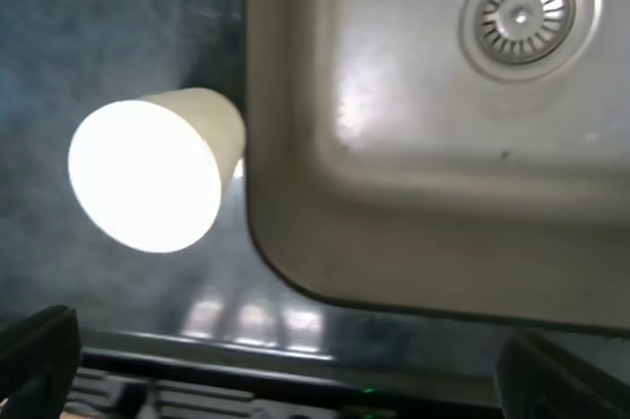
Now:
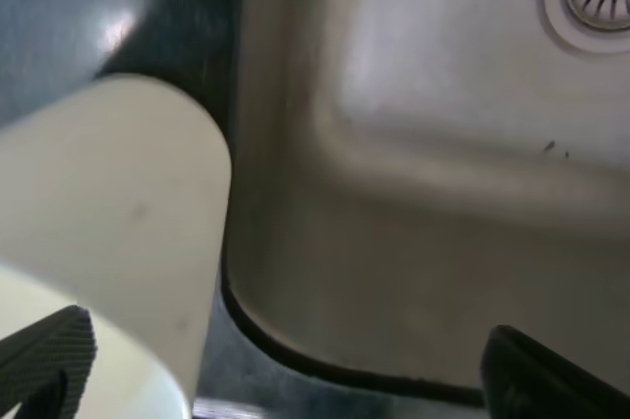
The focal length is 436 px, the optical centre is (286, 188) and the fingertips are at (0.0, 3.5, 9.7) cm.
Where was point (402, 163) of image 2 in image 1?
[392, 177]
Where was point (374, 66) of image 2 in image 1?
[357, 107]
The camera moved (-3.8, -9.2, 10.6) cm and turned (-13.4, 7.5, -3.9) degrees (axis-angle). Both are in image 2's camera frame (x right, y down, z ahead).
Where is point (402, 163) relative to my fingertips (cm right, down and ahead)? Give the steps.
Same point in image 1: (392, 177)
Lens distortion: small
Corrected for the turn = (392, 177) rotated by (13.4, -7.5, 3.9) degrees = (339, 79)
Shift in y = 79 - 163 = -84 px
Pixels from centre = 79 - 188 = -109 px
Depth = (focal length * move down - pixels from centre * move ahead) / shift = (436 * (-9.2) - (-109) * 10.6) / (-84) = (-4011.2 - (-1155.4)) / (-84) = -2855.8 / (-84) = 34.0 cm
Right of the camera = (x - centre x) * depth / focal length = (402 - 286) * 34.0 / 436 = 9.0 cm
Down from the camera = (y - centre y) * depth / focal length = (163 - 188) * 34.0 / 436 = -1.9 cm
Offset = (right, down, depth) - fingertips = (9.0, -1.9, 34.0) - (0.0, 3.5, 9.7) = (9.0, -5.4, 24.3) cm
Between the fingers? no
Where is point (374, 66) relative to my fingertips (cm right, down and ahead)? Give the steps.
Same point in image 1: (357, 107)
Lens distortion: small
Corrected for the turn = (357, 107) rotated by (13.4, -7.5, 3.9) degrees = (311, 0)
Shift in y = 0 - 66 = -66 px
Pixels from centre = 0 - 188 = -188 px
Depth = (focal length * move down - pixels from centre * move ahead) / shift = (436 * (-9.2) - (-188) * 10.6) / (-66) = (-4011.2 - (-1992.8)) / (-66) = -2018.4 / (-66) = 30.6 cm
Right of the camera = (x - centre x) * depth / focal length = (374 - 286) * 30.6 / 436 = 6.2 cm
Down from the camera = (y - centre y) * depth / focal length = (66 - 188) * 30.6 / 436 = -8.6 cm
Offset = (right, down, depth) - fingertips = (6.2, -8.6, 30.6) - (0.0, 3.5, 9.7) = (6.2, -12.1, 20.9) cm
Between the fingers? no
